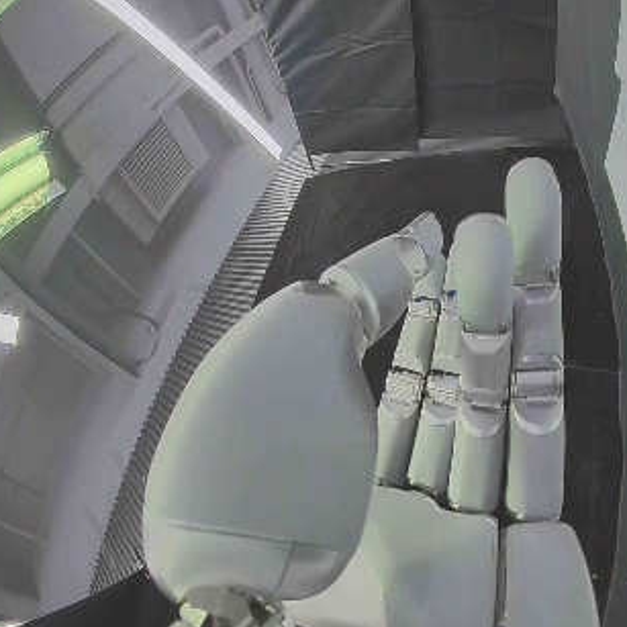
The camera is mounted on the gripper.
1. Of the spot at (211, 56) and the spot at (405, 150), is the latter farther from the camera?
nope
2. In terms of distance from the camera, does the spot at (121, 295) exceed the spot at (397, 54)?
yep
3. Give me the range from the camera to the spot at (176, 146). (in cm) Digits only.
186
4. Quick one: depth of the spot at (231, 172)? (in cm) Digits only.
206
